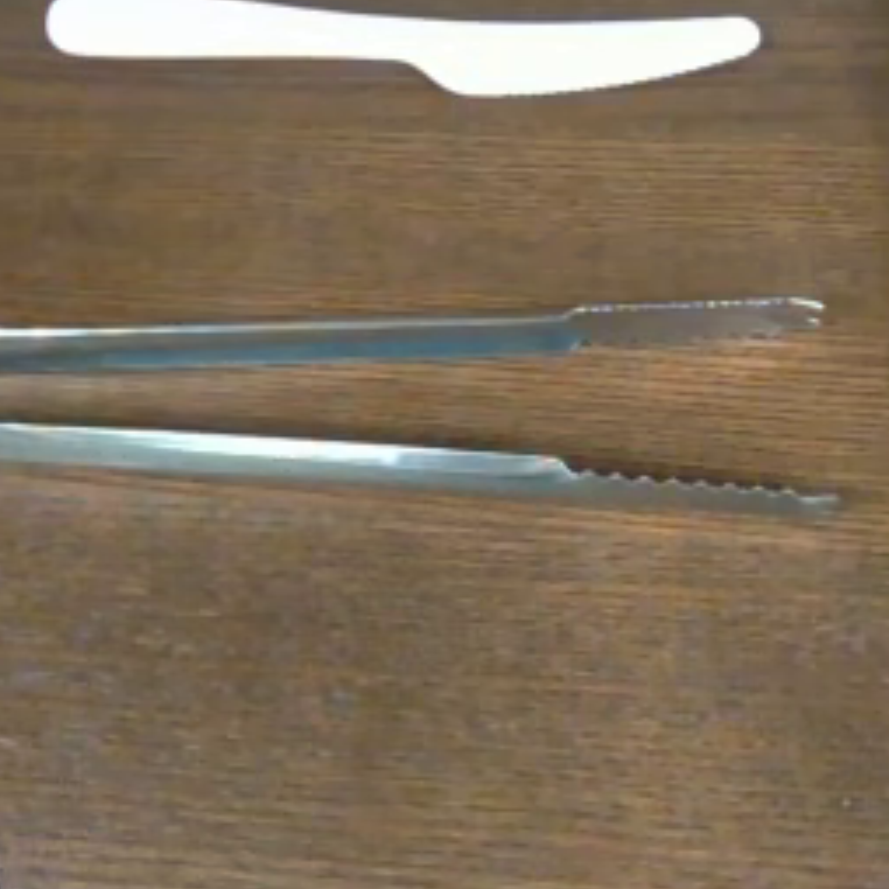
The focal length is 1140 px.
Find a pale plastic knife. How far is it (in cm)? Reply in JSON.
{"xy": [491, 57], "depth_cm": 26.7}
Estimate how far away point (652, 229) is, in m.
0.240
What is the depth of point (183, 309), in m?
0.244
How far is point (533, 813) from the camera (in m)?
0.189
